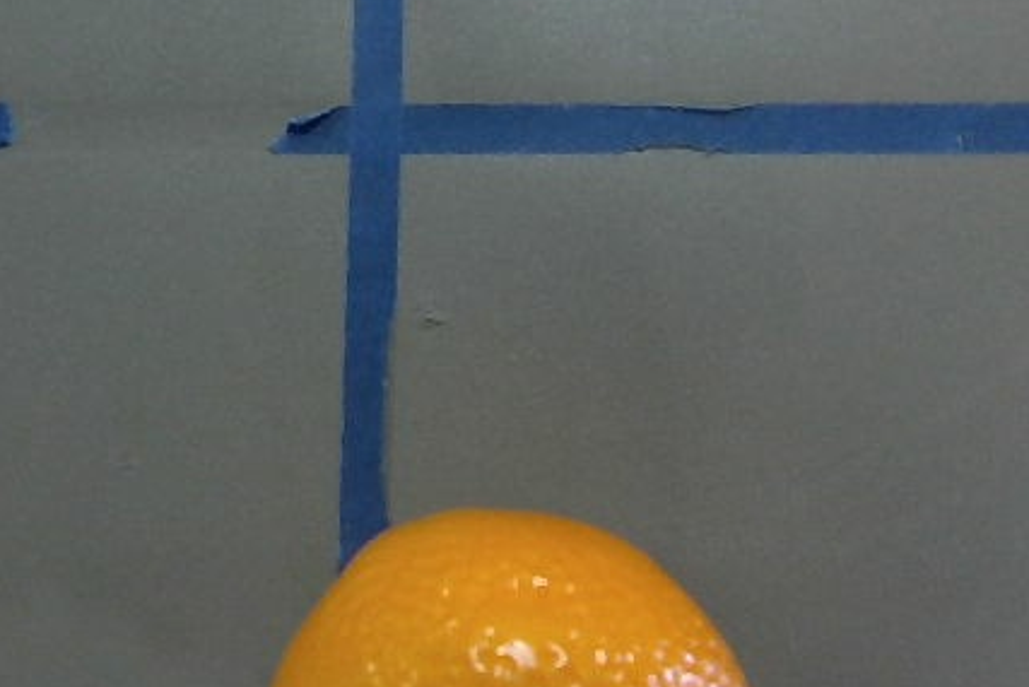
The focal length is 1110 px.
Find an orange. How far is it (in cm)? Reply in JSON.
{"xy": [495, 659], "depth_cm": 15.8}
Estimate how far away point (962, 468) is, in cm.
20.6
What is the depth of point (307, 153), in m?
0.22
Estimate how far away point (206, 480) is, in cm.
21.0
